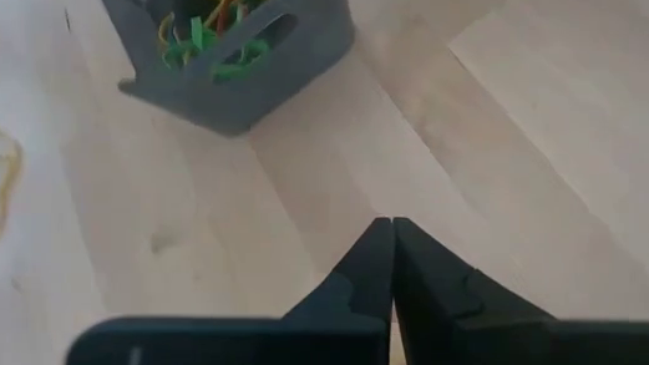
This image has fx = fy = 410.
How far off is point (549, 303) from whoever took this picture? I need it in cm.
19.3 centimeters.
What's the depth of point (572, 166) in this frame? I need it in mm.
206 millimeters.
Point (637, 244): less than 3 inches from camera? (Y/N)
N.
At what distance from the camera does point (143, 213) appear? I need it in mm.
288 millimeters.
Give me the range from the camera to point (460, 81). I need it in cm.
23.9 centimeters.
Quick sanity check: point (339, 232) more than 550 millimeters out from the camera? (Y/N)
N.
